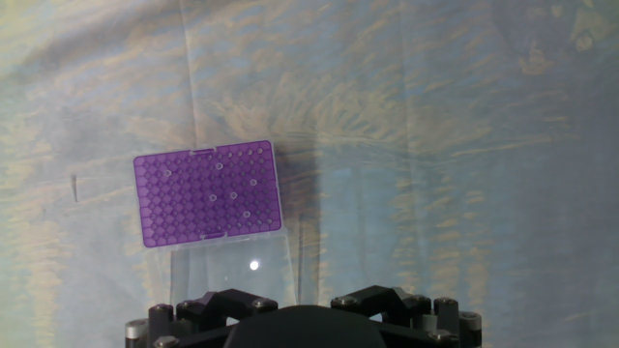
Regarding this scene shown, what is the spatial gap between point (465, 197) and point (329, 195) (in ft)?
0.436

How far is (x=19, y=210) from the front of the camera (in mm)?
418

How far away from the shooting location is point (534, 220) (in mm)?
428

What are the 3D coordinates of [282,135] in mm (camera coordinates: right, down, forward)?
(-29, -33, 424)

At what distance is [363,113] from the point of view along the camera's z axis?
1.395ft

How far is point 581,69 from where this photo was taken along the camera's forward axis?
429 mm

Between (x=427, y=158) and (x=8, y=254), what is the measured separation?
0.413m

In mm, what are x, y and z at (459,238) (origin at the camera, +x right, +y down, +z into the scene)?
(144, 67, 427)

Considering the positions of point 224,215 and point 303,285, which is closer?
point 224,215

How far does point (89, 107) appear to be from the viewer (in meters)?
0.420

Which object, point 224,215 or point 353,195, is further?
point 353,195

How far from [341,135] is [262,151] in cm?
8.6

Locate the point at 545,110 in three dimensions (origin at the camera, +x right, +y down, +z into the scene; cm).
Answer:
(22.7, -5.8, 42.8)

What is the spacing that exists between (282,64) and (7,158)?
278 millimetres

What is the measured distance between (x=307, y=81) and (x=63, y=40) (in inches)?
9.22

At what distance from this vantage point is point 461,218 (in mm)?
427

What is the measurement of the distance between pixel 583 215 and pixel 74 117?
0.501m

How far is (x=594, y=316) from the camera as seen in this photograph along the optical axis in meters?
0.430

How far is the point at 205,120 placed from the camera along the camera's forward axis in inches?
16.63

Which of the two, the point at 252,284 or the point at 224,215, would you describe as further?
the point at 252,284

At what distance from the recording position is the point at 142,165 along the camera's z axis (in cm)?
37.7
